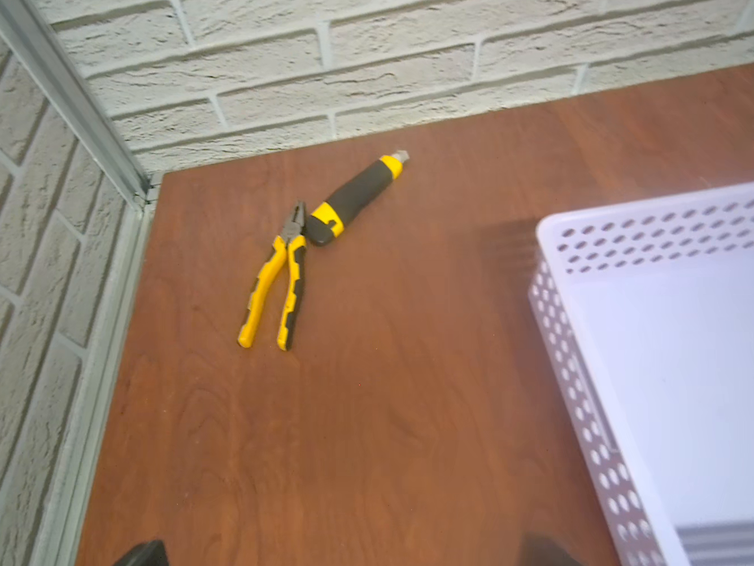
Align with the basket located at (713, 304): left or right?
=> right
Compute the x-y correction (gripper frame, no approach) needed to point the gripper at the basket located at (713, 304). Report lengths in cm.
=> right: 31.1, down: 3.6
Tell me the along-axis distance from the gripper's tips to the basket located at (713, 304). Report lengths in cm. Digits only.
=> 23.5
